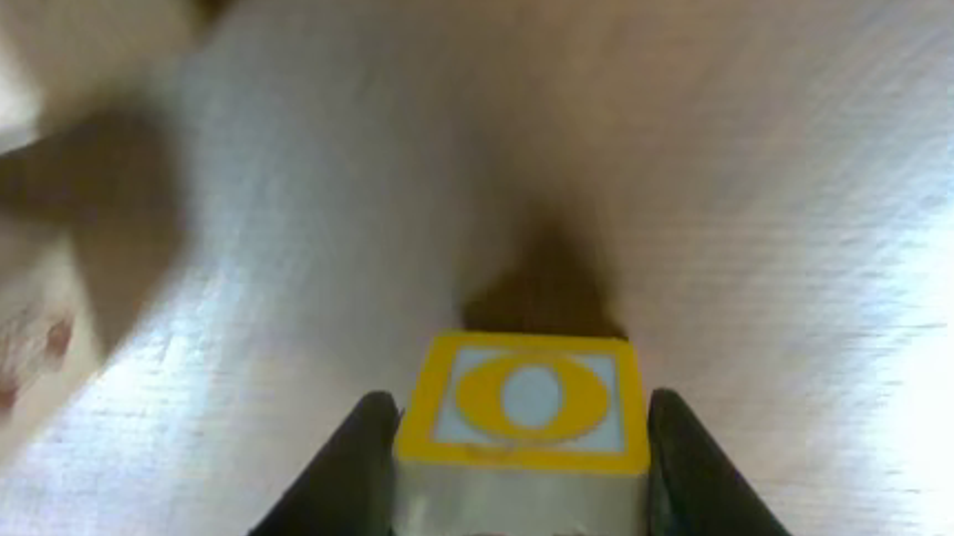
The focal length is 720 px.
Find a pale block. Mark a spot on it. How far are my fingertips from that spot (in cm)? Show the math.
Where the fingertips would meet: at (514, 429), depth ≈ 9.5 cm
Pale block: at (519, 444), depth ≈ 7.8 cm
Ahead = object depth − fingertip depth = 7.8 − 9.5 = -1.7 cm
Right of the fingertips ≈ 0.1 cm
Down from the fingertips ≈ -0.5 cm
Straight-line distance = √(ahead² + right² + down²) = √((-1.7)² + 0.1² + (-0.5)²) = 1.8 cm
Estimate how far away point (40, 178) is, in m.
0.11
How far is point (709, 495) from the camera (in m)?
0.07
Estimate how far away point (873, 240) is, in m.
0.09
